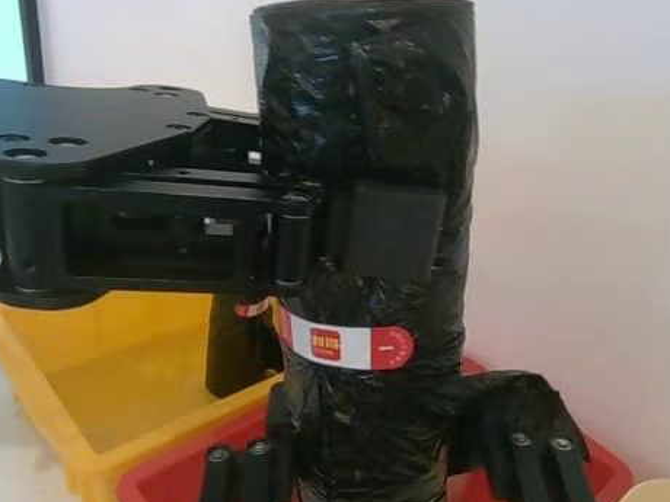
Depth to the spot at pixel (184, 435), please. Give it in cm.
=> 31.0
Depth to the spot at pixel (599, 480), please. Give it in cm.
=> 33.1
Depth to the spot at pixel (549, 406), please. Give it in cm.
=> 14.6
